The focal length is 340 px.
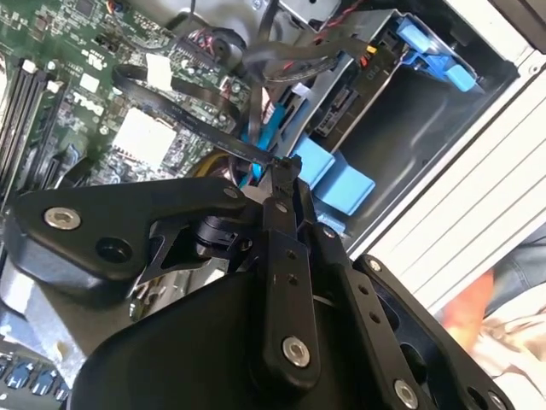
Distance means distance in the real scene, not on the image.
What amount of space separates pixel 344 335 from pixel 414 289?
1.382 feet

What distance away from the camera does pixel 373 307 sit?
0.281 ft

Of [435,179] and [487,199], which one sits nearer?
[435,179]

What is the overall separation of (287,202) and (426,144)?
12.4cm

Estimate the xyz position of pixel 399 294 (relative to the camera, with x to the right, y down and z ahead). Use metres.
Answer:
(0.040, 0.028, 0.106)

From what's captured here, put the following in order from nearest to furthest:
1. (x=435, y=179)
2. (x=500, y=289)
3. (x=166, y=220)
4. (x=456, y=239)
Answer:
(x=166, y=220), (x=435, y=179), (x=456, y=239), (x=500, y=289)

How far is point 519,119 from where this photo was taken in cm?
34.8

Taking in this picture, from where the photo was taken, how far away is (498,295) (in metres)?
0.673

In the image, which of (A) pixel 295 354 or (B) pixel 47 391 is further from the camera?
(B) pixel 47 391

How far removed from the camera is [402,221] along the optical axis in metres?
0.402

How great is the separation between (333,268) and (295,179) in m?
0.060

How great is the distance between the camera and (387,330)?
0.262 ft

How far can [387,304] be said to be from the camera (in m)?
0.106

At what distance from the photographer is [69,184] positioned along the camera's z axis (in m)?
0.269

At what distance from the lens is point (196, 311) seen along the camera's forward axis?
0.071 metres

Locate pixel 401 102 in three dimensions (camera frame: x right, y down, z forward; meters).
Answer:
(0.095, -0.075, 0.248)

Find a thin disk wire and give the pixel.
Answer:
(214,131)

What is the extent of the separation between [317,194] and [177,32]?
0.190 meters
